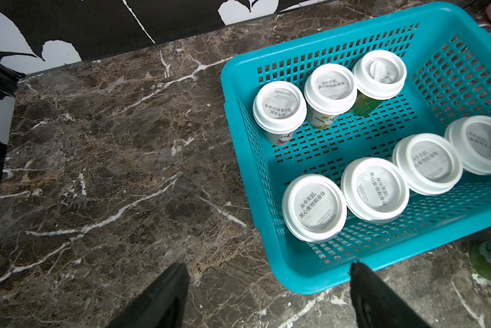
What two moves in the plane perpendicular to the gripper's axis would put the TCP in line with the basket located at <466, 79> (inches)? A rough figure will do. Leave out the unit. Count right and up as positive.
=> [11, 2]
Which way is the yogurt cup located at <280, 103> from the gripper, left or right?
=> right
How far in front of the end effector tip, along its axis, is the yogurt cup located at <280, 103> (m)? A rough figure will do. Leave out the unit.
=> 0.21
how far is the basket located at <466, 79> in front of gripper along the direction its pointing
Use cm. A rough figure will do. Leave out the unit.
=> 24
